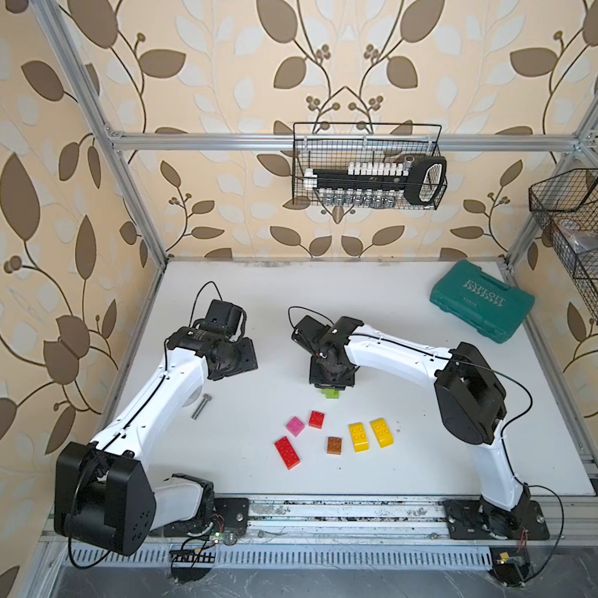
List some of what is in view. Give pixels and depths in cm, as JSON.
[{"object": "aluminium base rail", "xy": [285, 532], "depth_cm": 74.3}, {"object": "yellow lego brick", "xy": [361, 444], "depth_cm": 84.6}, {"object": "orange lego brick", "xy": [334, 444], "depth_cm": 83.5}, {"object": "pink lego brick", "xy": [295, 426], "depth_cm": 86.5}, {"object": "small red lego brick", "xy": [316, 419], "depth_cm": 87.1}, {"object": "long red lego", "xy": [286, 451], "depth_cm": 82.9}]
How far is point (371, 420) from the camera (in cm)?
89.6
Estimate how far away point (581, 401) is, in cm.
95.4
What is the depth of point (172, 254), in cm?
126.5
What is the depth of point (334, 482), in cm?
82.7
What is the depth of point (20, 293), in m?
0.681
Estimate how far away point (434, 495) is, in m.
0.787
